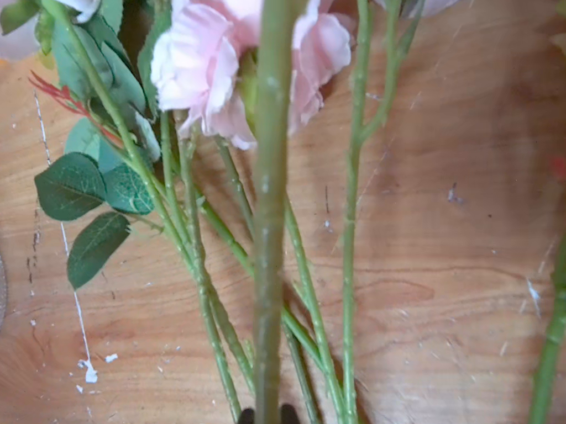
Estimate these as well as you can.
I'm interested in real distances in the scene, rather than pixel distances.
Tell me the distance between point (95, 340) and point (71, 418). Tell me briefly.
5.4 centimeters or so.

Tell me the distance between point (167, 139) and point (303, 367). Tell me briefly.
11.7 centimeters or so.

Tell me the distance between point (80, 74) and point (118, 91). Tell me briefly.
2.4 centimeters or so.

How far back from the lens is point (118, 91)? Answer in a sentence.
Point (118, 91) sits about 17.6 centimeters away.

Which one is deeper in the image, point (95, 340) or point (167, 139)? Tell me briefly.
Farther: point (95, 340)

Camera-to-point (71, 418) range? Tell me briefly.
Estimated at 22.9 centimeters.

Would point (521, 142) be more than 8.6 centimeters from the camera in this shot? (yes/no)
Yes

please estimate depth for point (303, 367)
Tell me briefly.
17.0 centimeters.

